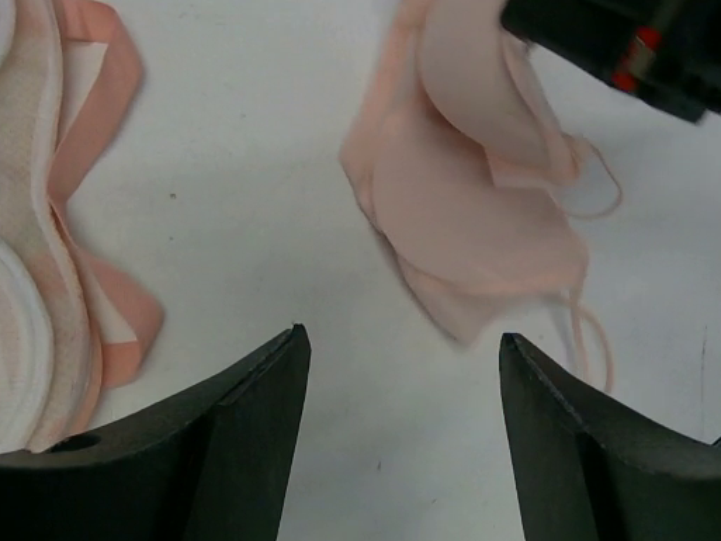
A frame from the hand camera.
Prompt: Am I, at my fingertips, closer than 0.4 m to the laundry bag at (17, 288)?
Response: yep

